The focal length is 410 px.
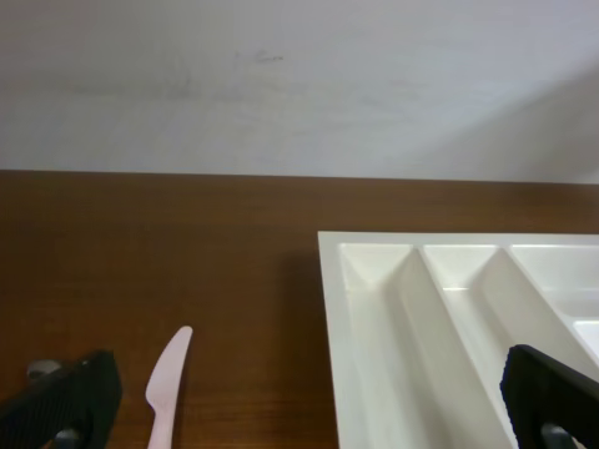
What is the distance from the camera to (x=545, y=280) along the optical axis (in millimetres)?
387

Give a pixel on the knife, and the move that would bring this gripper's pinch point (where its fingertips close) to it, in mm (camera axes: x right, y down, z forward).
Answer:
(166,387), offset (-95, 79, 187)

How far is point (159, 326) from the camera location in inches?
13.30

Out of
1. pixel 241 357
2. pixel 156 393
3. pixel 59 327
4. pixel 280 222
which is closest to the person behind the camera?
pixel 156 393

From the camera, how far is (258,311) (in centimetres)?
35.5

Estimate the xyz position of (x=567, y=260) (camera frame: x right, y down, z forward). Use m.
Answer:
(0.259, 0.034, 0.380)

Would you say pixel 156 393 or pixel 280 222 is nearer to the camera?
pixel 156 393

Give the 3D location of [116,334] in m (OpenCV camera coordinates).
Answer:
(-0.146, 0.088, 0.327)

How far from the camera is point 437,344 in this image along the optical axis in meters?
0.30

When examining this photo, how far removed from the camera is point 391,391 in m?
0.29

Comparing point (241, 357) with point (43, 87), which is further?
point (43, 87)

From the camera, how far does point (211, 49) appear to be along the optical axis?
535 millimetres

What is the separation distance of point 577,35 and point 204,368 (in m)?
0.62

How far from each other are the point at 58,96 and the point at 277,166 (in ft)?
1.02

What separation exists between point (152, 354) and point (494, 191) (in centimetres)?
50.8

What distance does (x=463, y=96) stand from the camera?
56.5cm

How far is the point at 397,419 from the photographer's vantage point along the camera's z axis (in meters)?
0.27

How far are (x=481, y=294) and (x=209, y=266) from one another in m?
0.27
